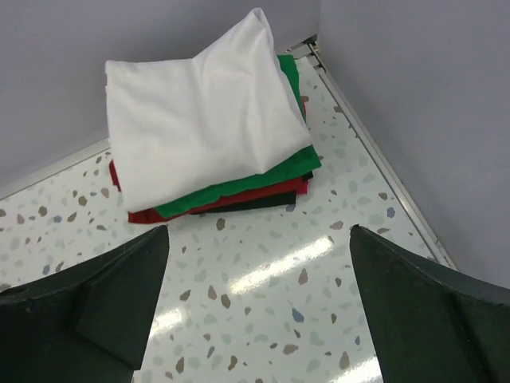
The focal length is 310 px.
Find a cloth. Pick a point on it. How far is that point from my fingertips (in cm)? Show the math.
Where the fingertips would meet: pixel (258, 234), depth: about 14.9 cm
Cloth: pixel (209, 119), depth: about 37.1 cm
Forward = object depth - fingertip depth = 37.1 - 14.9 = 22.2 cm
Right of the fingertips: about -5.9 cm
Down from the fingertips: about -10.9 cm
Distance = sqrt(forward^2 + right^2 + down^2) = sqrt(22.2^2 + (-5.9)^2 + (-10.9)^2) = 25.4 cm
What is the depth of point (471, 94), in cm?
30.1
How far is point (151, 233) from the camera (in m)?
0.13
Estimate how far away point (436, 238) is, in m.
0.44
